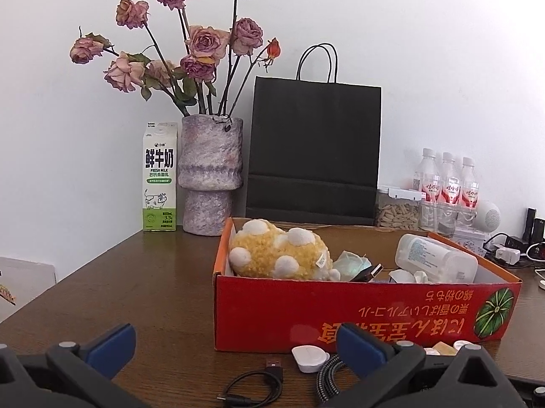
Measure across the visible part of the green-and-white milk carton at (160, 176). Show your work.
True span ≈ 7.0 cm
Opposite edges: (142, 176), (176, 177)
Apparent span = √((176 − 142)² + (177 − 176)²) = 34 px
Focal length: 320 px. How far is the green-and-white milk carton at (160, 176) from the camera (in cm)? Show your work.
Depth = focal length × true span ÷ apparent span = 320 × 7.0 ÷ 34 = 65.9 cm
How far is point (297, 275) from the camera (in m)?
0.265
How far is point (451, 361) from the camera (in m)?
0.080
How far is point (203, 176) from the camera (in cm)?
58.9
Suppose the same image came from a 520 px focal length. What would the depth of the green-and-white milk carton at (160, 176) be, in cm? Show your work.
Depth = focal length × true span ÷ apparent span = 520 × 7.0 ÷ 34 = 107.1 cm
